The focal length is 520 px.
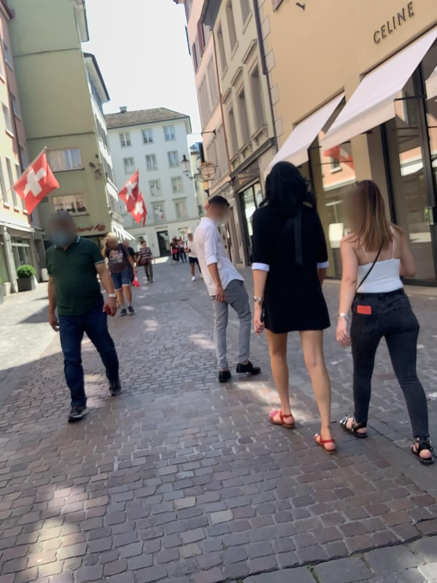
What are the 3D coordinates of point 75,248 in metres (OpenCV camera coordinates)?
(-1.21, -0.36, 4.41)

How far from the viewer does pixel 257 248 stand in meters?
3.03

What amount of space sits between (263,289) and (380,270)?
2.18 ft

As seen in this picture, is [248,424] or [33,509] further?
[248,424]

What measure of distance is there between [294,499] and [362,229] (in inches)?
58.1

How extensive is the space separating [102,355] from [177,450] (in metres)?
1.60

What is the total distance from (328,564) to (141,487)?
1.18m

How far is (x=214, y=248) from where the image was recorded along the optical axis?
16.1ft

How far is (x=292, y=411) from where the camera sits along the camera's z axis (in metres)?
3.76

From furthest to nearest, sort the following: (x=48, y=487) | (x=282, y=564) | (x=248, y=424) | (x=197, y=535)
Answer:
1. (x=248, y=424)
2. (x=48, y=487)
3. (x=197, y=535)
4. (x=282, y=564)

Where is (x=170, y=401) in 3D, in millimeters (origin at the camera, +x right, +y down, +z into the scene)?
(-393, 904, 4299)

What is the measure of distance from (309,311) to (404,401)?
103cm

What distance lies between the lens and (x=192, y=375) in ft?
16.4

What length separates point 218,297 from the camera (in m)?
4.85

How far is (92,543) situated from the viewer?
2373mm

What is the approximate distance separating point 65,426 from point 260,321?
6.27ft

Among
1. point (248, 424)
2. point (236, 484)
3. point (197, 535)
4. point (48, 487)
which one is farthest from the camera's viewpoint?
point (248, 424)

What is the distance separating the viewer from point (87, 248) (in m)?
4.39

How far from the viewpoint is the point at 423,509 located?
2351 mm

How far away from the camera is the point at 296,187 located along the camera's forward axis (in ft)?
10.0

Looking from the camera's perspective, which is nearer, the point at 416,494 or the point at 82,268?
the point at 416,494

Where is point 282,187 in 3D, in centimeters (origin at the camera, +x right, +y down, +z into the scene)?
(37, -60, 302)

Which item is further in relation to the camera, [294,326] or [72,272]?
[72,272]
